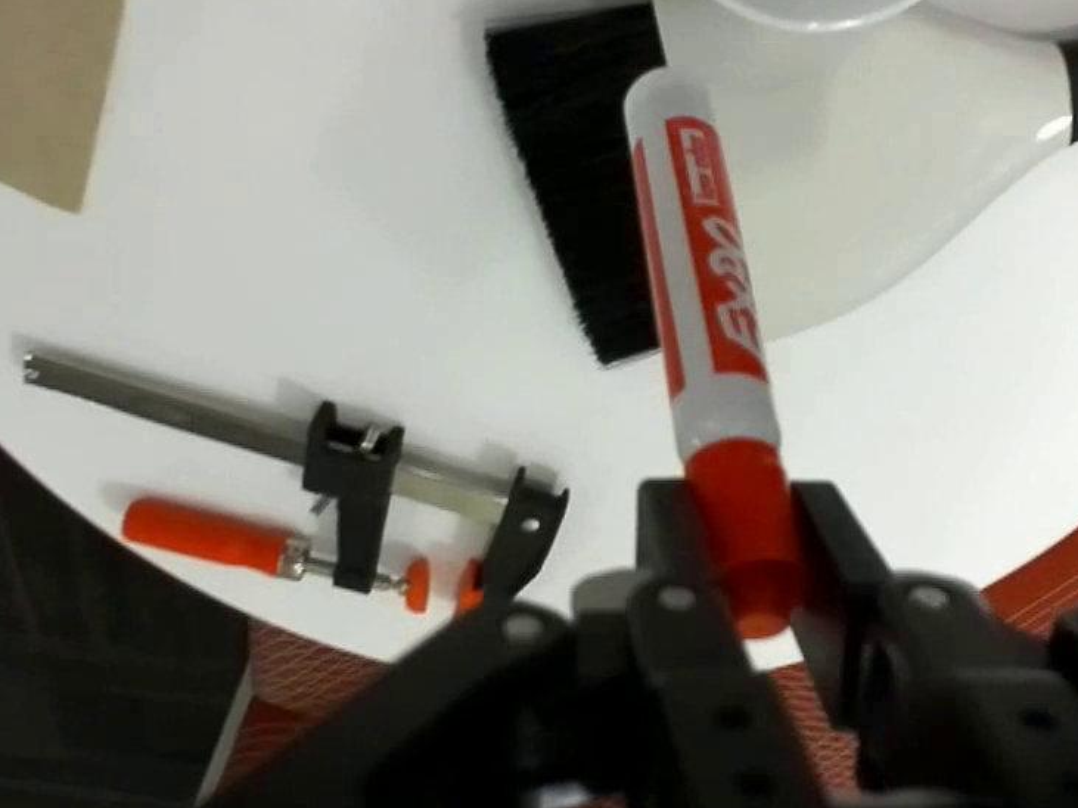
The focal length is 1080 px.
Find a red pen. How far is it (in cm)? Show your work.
Position in the image: (698, 288)
Endpoints: (665, 361), (762, 343)
Apparent span = √((762 − 665)² + (361 − 343)²) = 99 px
Physical span ≈ 1.6 cm
Distance = focal length × physical span ÷ apparent span = 1080 × 1.6 ÷ 99 = 17.5 cm
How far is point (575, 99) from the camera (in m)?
0.385
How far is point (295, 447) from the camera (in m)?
0.501
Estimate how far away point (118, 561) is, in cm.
155.2
